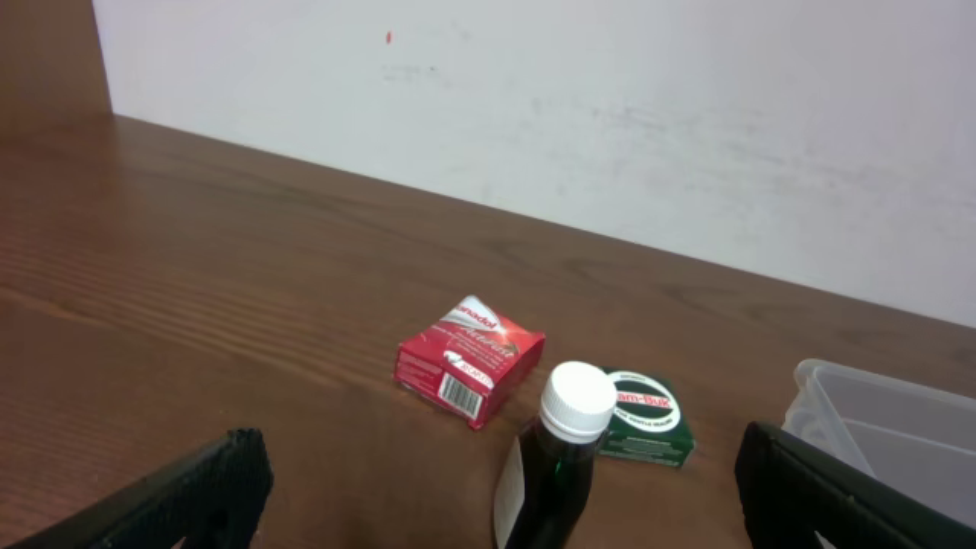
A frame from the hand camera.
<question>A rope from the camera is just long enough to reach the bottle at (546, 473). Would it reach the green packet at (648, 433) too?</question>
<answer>no</answer>
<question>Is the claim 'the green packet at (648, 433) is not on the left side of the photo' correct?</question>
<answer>yes</answer>
